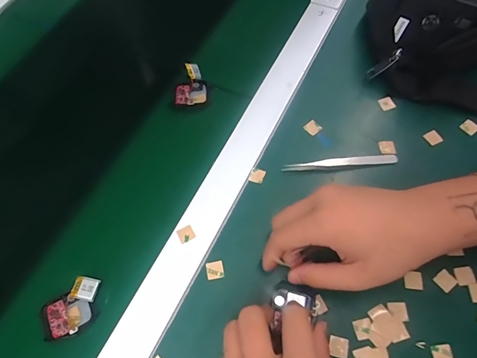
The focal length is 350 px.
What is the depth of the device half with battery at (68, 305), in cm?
31.0
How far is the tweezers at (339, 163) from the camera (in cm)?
36.1
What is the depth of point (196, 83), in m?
0.409
